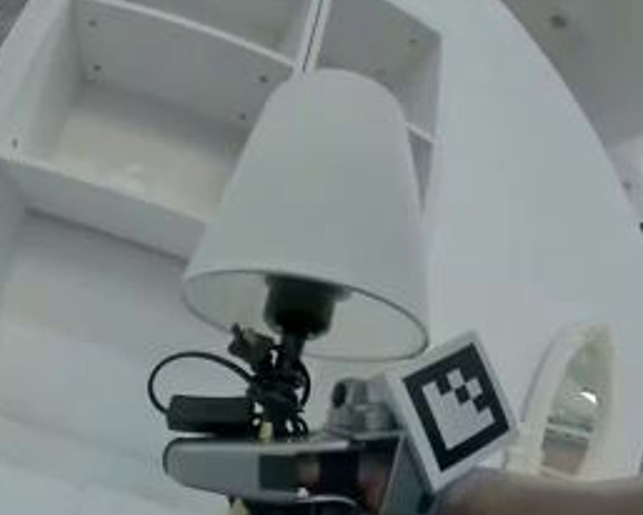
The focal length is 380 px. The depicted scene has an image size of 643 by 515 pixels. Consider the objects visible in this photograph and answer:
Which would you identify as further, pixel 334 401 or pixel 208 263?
pixel 334 401

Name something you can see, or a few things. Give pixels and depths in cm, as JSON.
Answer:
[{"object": "lamp", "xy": [308, 213], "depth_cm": 20.5}]

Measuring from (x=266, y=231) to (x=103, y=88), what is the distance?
0.760 m

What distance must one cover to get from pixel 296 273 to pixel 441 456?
11.7cm

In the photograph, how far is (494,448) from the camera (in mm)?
192

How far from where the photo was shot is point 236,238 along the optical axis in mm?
202

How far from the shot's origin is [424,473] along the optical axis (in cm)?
17.8

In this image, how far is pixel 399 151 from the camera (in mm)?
272

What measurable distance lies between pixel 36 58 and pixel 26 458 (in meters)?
0.709

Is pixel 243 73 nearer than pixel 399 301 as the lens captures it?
No

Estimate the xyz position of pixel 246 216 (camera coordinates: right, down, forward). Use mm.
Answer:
(-40, -23, 209)

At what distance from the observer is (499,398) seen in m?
0.207

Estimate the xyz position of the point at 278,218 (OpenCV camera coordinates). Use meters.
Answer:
(-0.021, -0.020, 0.203)

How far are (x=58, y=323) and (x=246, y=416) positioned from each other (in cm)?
56.9

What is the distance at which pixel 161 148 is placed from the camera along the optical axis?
0.752m

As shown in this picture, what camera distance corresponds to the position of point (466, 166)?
118.3 centimetres

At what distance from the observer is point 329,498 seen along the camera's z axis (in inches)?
7.28

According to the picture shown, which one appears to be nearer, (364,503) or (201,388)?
(364,503)
